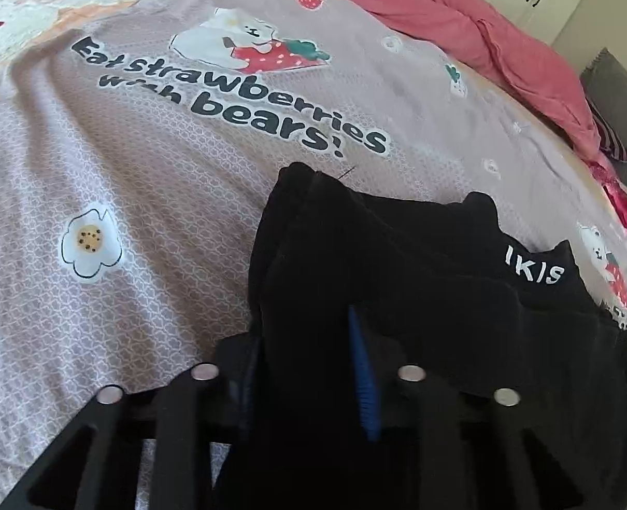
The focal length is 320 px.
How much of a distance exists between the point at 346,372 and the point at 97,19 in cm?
37.9

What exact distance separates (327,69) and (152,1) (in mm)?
241

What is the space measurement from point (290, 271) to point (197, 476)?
78 millimetres

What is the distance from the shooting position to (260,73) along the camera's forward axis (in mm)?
218

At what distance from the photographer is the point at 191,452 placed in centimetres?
5.0

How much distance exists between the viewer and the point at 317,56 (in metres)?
0.27

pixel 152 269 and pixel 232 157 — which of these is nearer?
pixel 152 269

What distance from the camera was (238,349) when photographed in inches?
3.59

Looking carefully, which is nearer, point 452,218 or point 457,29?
point 452,218

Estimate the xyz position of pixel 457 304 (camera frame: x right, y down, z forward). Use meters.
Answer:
(0.073, 0.026, 0.149)

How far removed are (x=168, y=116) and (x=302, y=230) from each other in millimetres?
116

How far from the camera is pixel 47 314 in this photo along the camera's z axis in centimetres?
8.8

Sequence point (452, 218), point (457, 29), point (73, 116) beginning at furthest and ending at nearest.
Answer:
point (457, 29), point (452, 218), point (73, 116)

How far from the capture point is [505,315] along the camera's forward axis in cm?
15.9

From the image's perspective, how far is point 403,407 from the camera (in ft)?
0.22

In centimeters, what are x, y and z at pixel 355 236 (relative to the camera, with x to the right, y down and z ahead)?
(1.7, -0.8, 13.1)

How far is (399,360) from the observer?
0.08m

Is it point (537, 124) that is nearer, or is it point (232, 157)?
point (232, 157)

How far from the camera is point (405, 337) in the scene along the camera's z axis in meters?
0.13

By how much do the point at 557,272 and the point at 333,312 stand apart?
23.1 centimetres

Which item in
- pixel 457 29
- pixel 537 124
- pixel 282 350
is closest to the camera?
pixel 282 350

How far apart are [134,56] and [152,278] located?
0.651 feet

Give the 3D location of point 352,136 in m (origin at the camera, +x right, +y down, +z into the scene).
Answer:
(0.028, -0.086, 0.220)
